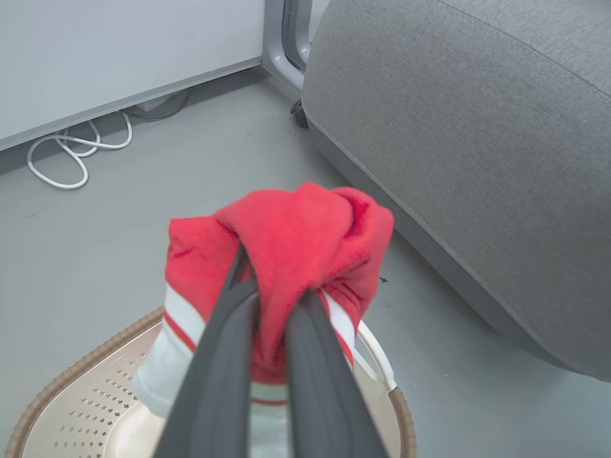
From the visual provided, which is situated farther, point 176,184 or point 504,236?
point 176,184

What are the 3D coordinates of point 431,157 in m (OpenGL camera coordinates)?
(0.142, 0.082, -0.364)

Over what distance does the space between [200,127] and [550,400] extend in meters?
0.739

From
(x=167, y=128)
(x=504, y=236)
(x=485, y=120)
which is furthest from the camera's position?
(x=167, y=128)

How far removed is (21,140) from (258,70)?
1.759 ft

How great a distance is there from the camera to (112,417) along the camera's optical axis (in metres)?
0.317

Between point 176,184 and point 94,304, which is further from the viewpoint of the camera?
point 176,184

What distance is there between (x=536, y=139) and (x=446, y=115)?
84mm

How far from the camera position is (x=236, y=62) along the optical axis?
2.103 feet

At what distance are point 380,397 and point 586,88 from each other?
0.308 m

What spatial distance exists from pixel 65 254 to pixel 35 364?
0.159m

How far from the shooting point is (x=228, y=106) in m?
0.684

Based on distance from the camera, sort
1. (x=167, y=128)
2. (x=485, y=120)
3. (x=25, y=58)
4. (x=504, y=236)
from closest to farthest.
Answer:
1. (x=485, y=120)
2. (x=504, y=236)
3. (x=25, y=58)
4. (x=167, y=128)

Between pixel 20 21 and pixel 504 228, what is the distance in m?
0.649

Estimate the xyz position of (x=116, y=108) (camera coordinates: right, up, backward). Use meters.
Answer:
(-0.352, 0.226, -0.539)

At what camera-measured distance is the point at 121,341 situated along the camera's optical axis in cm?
25.8

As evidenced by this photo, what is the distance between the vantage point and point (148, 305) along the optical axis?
42.4 centimetres

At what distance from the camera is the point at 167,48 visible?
1.714 feet

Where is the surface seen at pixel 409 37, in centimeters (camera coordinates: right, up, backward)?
(11.1, 20.6, -33.3)

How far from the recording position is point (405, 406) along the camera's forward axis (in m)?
0.268

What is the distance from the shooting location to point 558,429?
0.427 metres

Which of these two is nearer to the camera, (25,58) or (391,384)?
(391,384)

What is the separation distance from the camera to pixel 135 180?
53.6 centimetres
